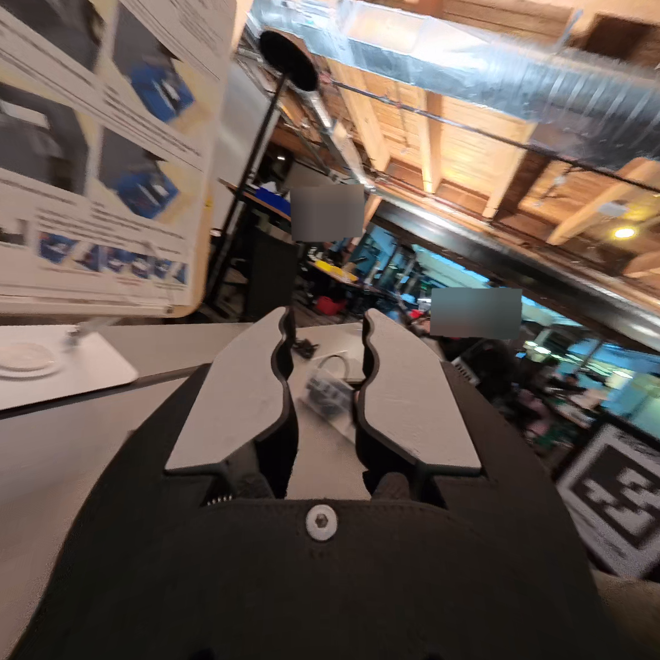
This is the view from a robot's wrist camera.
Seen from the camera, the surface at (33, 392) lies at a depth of 33.4 cm.
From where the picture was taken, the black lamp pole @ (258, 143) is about 181.2 cm away.
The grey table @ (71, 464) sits 28.9 cm from the camera.
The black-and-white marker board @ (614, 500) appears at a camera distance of 62.6 cm.
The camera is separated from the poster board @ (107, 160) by 30.4 cm.
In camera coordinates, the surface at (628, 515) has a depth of 59.8 cm.
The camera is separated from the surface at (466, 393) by 8.1 cm.
